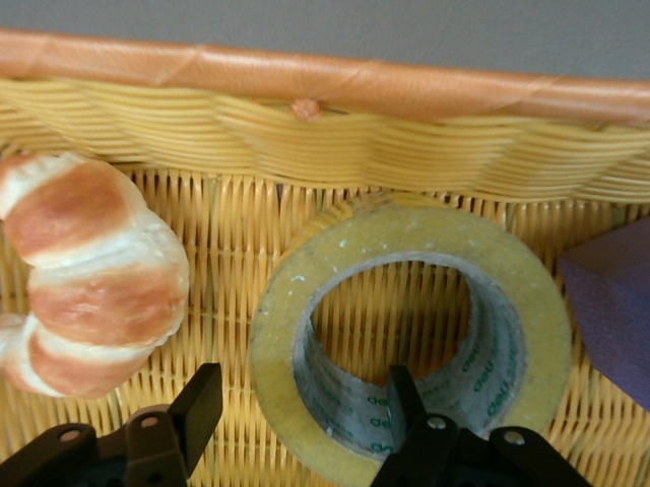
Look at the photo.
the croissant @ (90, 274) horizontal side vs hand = left
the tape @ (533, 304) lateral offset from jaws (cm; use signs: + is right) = +8
